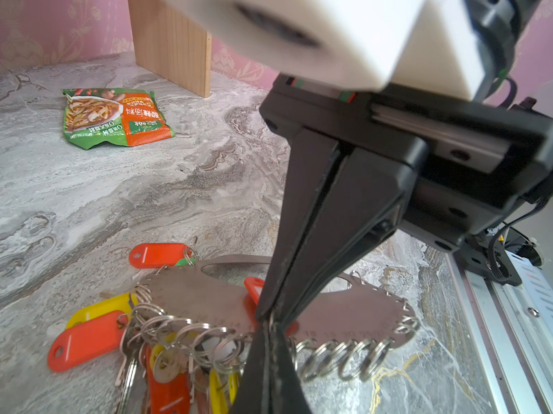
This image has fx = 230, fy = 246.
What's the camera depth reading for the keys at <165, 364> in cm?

13.3 cm

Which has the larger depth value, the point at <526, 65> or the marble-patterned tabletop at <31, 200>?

The point at <526, 65>

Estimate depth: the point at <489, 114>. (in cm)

7.2 cm

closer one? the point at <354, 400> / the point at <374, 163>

The point at <374, 163>

